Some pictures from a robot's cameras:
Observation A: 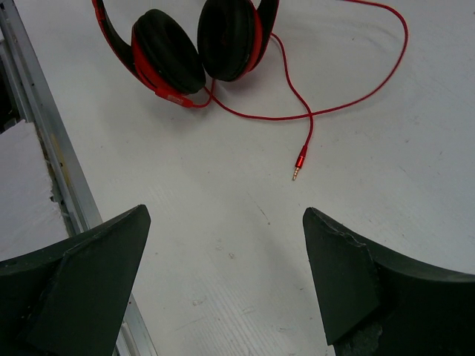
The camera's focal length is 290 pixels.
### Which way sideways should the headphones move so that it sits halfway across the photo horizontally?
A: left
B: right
B

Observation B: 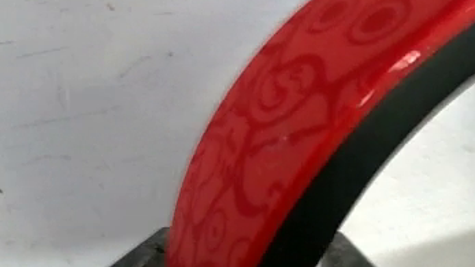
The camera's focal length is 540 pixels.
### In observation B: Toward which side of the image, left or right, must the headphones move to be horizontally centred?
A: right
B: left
B

